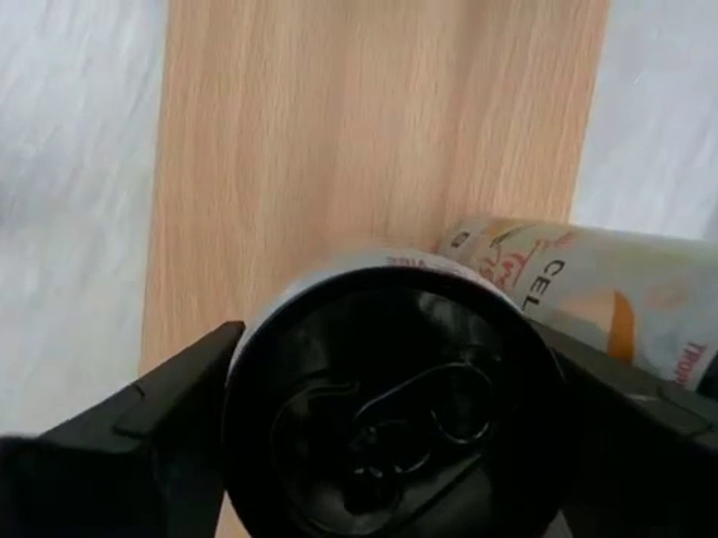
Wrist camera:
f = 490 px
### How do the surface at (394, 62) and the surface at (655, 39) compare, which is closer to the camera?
The surface at (394, 62)

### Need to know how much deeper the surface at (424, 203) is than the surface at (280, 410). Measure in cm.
Roughly 15.5cm

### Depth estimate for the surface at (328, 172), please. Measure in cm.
Roughly 22.4cm

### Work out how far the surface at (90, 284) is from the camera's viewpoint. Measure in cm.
Roughly 25.8cm

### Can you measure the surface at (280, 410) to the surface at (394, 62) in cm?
Roughly 18.5cm

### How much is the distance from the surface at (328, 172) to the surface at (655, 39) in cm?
Roughly 20.6cm

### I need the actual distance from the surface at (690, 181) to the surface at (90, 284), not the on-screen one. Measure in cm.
Roughly 35.0cm

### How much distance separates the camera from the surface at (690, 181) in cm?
Roughly 29.5cm

